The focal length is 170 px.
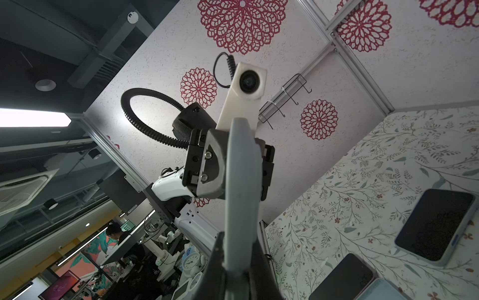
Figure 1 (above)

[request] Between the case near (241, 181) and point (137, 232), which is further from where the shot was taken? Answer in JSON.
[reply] {"estimate": "point (137, 232)"}
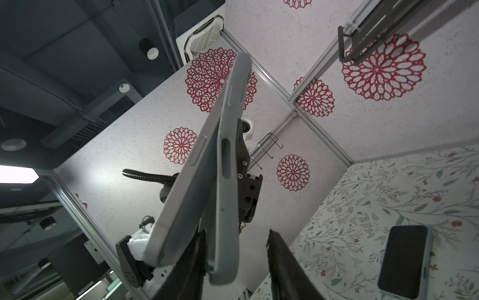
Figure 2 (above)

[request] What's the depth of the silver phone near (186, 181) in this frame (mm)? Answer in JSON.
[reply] {"estimate_mm": 87}
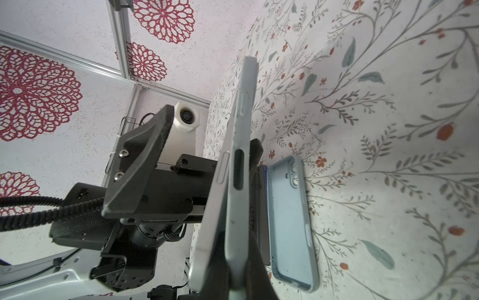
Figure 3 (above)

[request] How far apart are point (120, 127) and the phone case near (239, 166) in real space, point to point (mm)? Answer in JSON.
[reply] {"estimate_mm": 872}
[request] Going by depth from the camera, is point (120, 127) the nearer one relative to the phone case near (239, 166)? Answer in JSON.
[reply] {"estimate": false}
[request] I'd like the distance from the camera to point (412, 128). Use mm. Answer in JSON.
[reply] {"estimate_mm": 134}
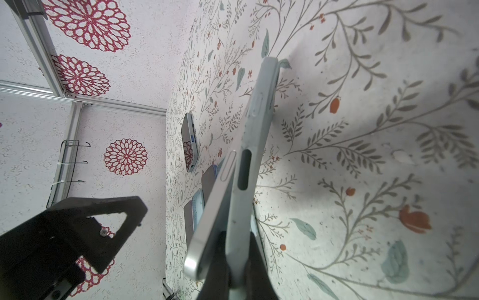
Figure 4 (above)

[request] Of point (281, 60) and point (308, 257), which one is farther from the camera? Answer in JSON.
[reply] {"estimate": "point (281, 60)"}
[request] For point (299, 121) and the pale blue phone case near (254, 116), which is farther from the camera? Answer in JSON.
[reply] {"estimate": "point (299, 121)"}
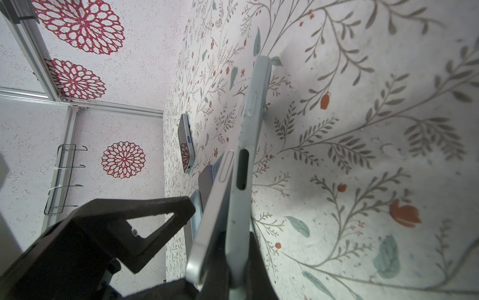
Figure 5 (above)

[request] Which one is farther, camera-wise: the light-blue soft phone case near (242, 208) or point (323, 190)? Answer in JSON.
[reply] {"estimate": "point (323, 190)"}
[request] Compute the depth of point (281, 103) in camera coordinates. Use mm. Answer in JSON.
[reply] {"estimate_mm": 167}
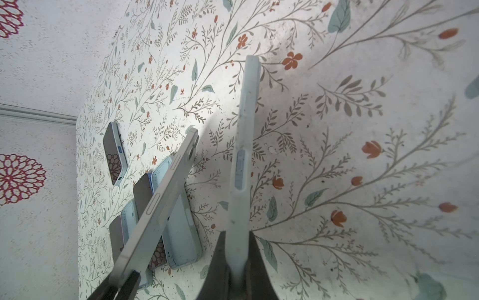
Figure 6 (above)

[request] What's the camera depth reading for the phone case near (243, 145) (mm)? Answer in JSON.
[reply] {"estimate_mm": 94}
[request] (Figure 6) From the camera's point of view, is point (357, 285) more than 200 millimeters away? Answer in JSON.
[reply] {"estimate": false}
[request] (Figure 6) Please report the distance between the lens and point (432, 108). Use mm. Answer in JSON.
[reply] {"estimate_mm": 110}
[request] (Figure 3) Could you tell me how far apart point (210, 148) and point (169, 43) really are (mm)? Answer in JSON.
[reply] {"estimate_mm": 422}
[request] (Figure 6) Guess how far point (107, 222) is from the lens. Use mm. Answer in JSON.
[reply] {"estimate_mm": 435}
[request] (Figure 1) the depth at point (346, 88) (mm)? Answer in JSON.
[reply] {"estimate_mm": 749}
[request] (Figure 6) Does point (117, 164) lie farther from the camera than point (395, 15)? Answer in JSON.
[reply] {"estimate": true}
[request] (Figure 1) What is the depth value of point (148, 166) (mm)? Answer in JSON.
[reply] {"estimate_mm": 796}
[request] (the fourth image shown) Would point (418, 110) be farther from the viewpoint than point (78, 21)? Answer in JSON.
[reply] {"estimate": false}
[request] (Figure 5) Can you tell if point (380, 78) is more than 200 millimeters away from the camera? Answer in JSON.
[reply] {"estimate": false}
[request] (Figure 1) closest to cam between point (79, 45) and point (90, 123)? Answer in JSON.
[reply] {"estimate": "point (90, 123)"}
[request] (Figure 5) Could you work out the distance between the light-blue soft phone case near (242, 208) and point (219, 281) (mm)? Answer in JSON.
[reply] {"estimate_mm": 27}
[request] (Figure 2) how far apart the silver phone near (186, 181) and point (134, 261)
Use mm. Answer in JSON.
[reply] {"estimate_mm": 434}
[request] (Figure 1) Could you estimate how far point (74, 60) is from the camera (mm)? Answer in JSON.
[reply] {"estimate_mm": 2163}
